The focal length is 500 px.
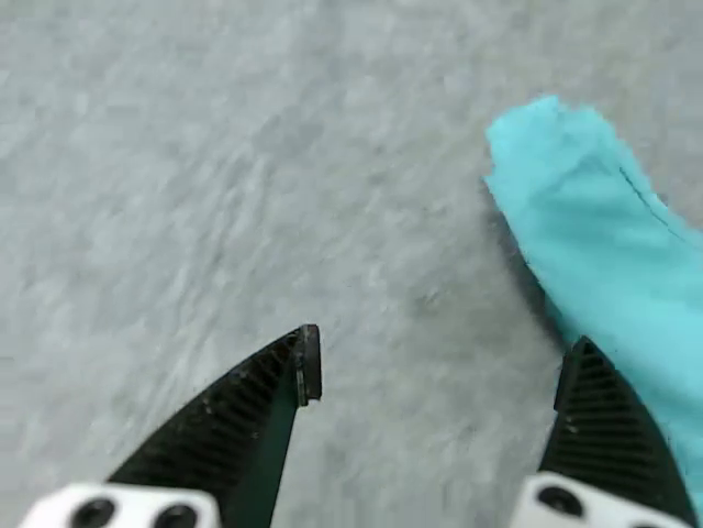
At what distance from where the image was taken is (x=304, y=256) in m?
0.21

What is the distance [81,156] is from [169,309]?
0.07 m

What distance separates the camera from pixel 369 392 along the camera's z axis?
0.703 feet

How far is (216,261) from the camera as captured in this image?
21.3 cm

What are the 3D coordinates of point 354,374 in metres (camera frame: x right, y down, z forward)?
(0.007, 0.050, 0.214)

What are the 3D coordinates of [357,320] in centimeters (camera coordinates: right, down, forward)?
(0.9, 2.7, 21.6)

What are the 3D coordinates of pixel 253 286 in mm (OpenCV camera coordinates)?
(-36, 12, 213)

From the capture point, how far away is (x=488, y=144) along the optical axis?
0.735 ft

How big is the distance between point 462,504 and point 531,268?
104 mm

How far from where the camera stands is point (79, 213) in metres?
0.21

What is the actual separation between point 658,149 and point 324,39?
160 mm

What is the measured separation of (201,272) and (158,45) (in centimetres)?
9.9

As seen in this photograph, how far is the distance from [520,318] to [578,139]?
0.08m

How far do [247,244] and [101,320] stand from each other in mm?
68

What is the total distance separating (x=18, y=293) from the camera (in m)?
0.21

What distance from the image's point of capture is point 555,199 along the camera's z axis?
209 mm

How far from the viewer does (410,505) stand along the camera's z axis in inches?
8.35

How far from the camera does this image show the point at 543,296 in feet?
0.73
